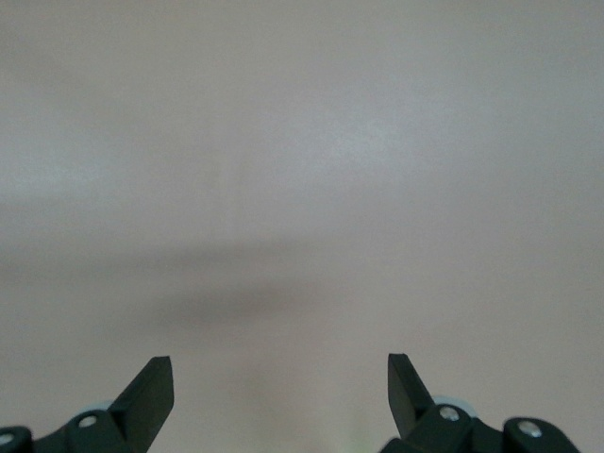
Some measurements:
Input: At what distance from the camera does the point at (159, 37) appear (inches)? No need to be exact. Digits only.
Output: 24
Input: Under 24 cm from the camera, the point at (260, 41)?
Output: No
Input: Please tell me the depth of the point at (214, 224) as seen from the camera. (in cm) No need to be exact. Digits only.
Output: 64
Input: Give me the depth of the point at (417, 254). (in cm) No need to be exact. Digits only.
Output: 64
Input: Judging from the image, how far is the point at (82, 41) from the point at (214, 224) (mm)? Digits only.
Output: 378
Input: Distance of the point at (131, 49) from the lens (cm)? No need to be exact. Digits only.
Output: 61
